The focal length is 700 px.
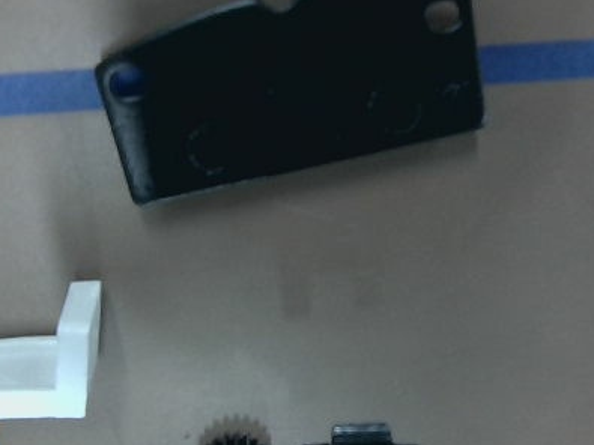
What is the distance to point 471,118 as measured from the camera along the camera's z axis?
0.557 ft

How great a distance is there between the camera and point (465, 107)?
6.65 inches

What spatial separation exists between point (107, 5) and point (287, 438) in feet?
0.41

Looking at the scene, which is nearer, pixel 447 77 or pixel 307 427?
pixel 447 77

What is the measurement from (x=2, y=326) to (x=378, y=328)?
0.328 ft

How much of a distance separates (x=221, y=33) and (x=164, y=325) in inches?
3.06

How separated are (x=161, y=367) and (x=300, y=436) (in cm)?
4.5

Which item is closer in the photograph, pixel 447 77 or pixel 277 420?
pixel 447 77

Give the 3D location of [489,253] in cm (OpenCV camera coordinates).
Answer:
(5.3, 0.9, 19.2)

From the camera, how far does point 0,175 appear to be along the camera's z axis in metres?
0.17

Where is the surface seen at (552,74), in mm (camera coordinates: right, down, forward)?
(66, -38, 181)

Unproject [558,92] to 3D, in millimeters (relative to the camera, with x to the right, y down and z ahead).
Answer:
(68, -34, 182)

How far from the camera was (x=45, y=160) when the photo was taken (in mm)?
171

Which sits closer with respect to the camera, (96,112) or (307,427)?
(96,112)

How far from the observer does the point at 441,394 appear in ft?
0.66

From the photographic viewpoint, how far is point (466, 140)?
0.599 feet

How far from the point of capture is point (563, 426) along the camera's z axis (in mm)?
211

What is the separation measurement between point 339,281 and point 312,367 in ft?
0.09

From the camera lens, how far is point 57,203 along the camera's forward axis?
0.17 meters

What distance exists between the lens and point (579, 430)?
21.2 cm
